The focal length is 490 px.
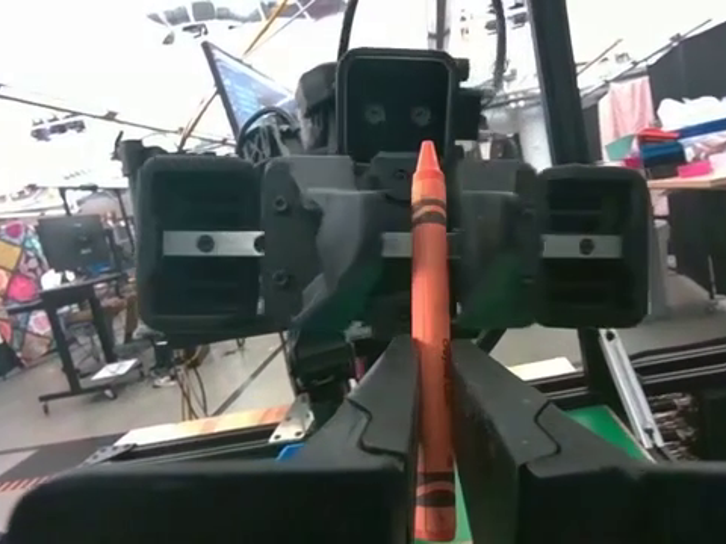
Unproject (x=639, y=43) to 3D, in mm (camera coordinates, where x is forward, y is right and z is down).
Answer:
(3608, 2104, -1747)

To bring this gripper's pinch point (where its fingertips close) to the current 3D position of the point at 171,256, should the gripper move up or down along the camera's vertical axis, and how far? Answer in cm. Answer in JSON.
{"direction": "up", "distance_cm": 2.6}

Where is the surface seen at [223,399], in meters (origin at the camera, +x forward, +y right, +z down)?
(3.459, -0.970, 0.892)

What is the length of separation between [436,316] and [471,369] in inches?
0.72

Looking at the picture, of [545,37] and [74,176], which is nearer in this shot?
[545,37]

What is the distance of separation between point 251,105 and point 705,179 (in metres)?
1.651

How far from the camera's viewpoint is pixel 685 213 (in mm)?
3105

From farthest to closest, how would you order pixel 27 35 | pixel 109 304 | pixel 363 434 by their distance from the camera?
pixel 109 304
pixel 27 35
pixel 363 434

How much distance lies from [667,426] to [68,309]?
4.692 m

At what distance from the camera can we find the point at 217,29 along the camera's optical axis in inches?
157.80

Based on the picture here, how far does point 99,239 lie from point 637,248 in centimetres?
458.0

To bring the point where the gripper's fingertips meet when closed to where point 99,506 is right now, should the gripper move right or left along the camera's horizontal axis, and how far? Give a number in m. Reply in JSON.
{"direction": "left", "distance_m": 0.036}

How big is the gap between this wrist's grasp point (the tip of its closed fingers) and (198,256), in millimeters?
106

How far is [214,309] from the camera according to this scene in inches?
7.25

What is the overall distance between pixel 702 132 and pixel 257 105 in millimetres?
2023

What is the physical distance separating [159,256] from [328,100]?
11.3cm

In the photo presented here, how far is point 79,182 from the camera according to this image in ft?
15.464

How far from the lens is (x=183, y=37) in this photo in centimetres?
395.4

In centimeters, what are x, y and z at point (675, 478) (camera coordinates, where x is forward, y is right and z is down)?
(3.5, 2.4, 1.6)

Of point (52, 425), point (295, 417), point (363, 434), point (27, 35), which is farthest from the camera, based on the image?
point (52, 425)

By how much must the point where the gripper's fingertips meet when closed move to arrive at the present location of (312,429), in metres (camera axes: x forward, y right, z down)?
(0.563, -0.085, 0.196)

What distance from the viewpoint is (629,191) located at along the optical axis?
17.9 centimetres

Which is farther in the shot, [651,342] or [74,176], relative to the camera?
[74,176]

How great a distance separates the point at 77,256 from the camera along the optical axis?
4.060 meters

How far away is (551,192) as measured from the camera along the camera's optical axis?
18.3cm

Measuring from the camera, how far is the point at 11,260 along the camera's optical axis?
4.742m

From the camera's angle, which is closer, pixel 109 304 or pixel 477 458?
pixel 477 458
